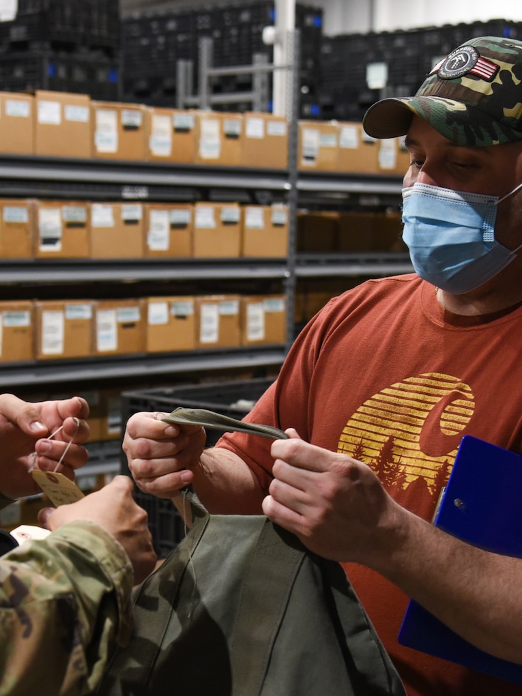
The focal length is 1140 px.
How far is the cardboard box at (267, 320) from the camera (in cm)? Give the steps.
Endpoints: (264, 295), (264, 344)
True size ≈ 24.6 cm
Apparent size = 344 − 295 = 49 px
Distance from the camera = focal length × true size / apparent size = 1140 × 24.6 / 49 = 572.3 cm
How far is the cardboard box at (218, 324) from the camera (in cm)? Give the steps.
Endpoints: (218, 295), (218, 347)
True size ≈ 25.7 cm
Apparent size = 347 − 295 = 52 px
Distance from the camera = focal length × true size / apparent size = 1140 × 25.7 / 52 = 563.4 cm
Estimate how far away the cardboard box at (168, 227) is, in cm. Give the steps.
Endpoints: (168, 203), (168, 258)
True size ≈ 25.4 cm
Apparent size = 258 − 203 = 55 px
Distance from the camera = focal length × true size / apparent size = 1140 × 25.4 / 55 = 526.5 cm
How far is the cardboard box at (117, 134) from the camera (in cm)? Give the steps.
Endpoints: (120, 103), (120, 160)
True size ≈ 25.3 cm
Apparent size = 160 − 103 = 57 px
Distance from the camera = focal length × true size / apparent size = 1140 × 25.3 / 57 = 506.0 cm
